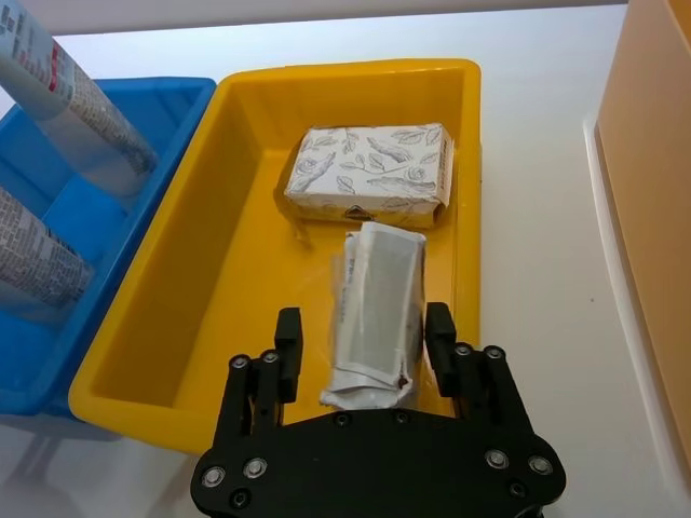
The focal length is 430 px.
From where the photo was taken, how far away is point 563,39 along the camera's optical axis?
1.186 ft

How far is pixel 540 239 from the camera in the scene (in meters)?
0.270

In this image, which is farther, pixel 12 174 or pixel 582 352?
pixel 12 174

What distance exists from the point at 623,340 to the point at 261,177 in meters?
0.261

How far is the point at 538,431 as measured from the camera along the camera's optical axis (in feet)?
0.705

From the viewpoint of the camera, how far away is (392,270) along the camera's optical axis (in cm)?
14.9

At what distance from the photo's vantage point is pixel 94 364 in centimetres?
19.5

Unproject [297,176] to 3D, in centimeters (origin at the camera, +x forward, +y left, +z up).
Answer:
(26.3, 3.1, 5.1)

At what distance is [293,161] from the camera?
0.891 feet

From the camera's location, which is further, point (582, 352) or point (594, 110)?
point (594, 110)

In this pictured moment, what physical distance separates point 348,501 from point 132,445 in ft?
0.656

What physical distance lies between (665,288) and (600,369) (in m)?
0.055

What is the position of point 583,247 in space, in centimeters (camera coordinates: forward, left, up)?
(26.2, -14.7, 0.7)

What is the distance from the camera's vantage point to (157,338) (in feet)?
0.759

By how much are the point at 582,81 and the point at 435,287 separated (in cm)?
22.4

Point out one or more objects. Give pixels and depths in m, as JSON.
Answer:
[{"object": "whitish wrapped bar", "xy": [374, 173], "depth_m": 0.252}, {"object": "small whitish crinkly pack", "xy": [376, 292], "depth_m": 0.146}]

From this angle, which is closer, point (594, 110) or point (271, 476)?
point (271, 476)

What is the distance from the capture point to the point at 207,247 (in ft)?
0.897
